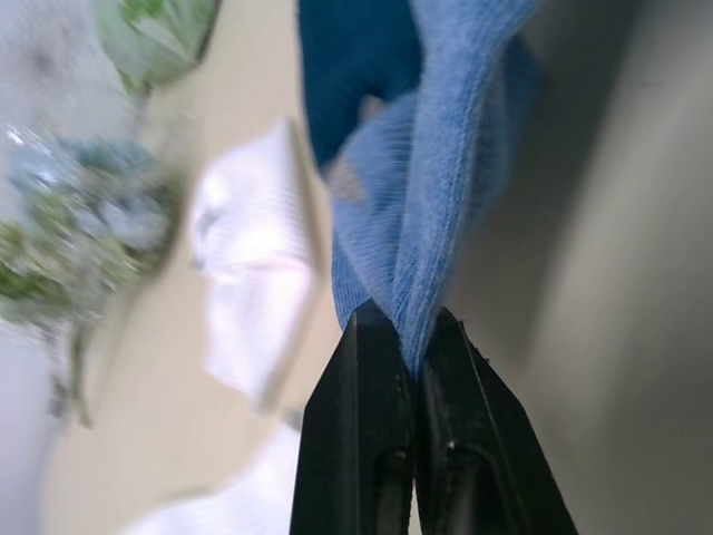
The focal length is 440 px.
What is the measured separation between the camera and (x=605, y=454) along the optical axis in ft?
0.27

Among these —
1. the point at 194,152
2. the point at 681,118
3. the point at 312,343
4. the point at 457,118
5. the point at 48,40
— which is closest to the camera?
the point at 457,118

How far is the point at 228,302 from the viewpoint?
0.717ft

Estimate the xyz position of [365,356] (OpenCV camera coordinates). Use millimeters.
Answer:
(1, 14, 67)

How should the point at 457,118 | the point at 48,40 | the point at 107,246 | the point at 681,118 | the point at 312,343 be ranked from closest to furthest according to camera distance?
the point at 457,118 < the point at 681,118 < the point at 312,343 < the point at 107,246 < the point at 48,40

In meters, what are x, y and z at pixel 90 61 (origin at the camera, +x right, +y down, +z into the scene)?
(-0.331, -0.253, 0.539)

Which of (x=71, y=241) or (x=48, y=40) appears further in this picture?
(x=48, y=40)

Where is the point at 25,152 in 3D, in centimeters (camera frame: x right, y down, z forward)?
(-23.9, -8.2, 31.2)

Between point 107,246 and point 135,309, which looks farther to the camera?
point 135,309

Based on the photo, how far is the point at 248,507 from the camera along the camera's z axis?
0.584 feet

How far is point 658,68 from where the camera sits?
9.2 cm

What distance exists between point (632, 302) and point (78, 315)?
47.7 cm

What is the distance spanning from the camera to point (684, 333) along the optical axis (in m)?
0.08

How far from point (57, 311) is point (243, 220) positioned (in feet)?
1.02

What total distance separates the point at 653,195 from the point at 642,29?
0.04 meters

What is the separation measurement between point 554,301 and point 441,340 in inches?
1.61

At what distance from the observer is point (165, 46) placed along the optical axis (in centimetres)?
37.1

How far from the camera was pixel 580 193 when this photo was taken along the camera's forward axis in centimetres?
9.8

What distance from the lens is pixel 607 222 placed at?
0.304 ft

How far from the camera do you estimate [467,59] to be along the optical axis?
0.209ft

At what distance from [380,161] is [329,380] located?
0.174ft

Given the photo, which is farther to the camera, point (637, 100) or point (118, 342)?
point (118, 342)

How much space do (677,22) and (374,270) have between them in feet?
0.27
